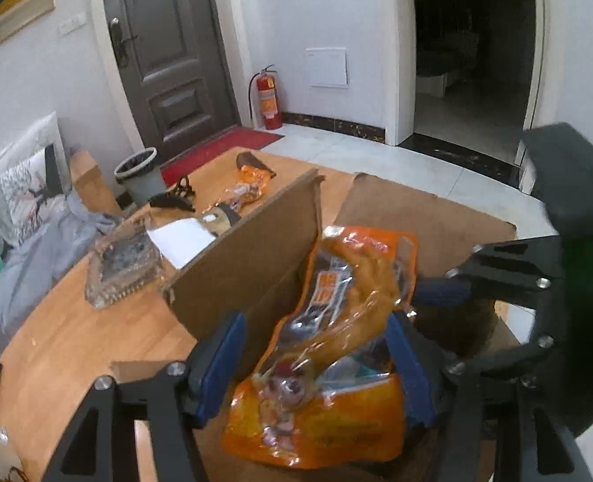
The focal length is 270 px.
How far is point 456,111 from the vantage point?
6.549 ft

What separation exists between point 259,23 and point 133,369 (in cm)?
229.7

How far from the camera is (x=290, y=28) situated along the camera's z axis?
1485mm

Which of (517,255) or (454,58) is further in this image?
(454,58)

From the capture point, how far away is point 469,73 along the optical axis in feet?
7.64

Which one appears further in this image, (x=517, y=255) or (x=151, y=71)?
(x=151, y=71)

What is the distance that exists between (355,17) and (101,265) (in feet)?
5.60

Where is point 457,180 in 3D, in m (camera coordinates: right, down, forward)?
(0.857, -0.329, 1.246)

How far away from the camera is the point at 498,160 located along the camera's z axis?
1.35 m

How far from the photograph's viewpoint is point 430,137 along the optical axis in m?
1.65

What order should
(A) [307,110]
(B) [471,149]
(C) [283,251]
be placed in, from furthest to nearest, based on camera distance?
(A) [307,110], (B) [471,149], (C) [283,251]

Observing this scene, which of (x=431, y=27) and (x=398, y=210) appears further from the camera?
(x=431, y=27)

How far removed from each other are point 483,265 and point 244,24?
2306 mm

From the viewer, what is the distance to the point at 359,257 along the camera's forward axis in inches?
7.12

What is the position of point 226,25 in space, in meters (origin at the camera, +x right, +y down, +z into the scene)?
(-0.591, -1.696, 1.596)

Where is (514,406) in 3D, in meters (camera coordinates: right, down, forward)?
(0.063, 0.049, 0.049)

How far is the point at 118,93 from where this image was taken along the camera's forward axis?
4.044 ft

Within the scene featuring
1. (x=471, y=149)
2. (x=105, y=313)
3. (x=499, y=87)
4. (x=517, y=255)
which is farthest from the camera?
(x=499, y=87)

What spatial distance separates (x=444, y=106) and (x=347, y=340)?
9.155 ft

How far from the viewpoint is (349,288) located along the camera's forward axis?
6.38 inches

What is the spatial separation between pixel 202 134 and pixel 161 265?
2.00 metres

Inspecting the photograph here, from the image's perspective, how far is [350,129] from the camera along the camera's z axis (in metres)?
1.77

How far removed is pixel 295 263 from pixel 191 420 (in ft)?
0.53
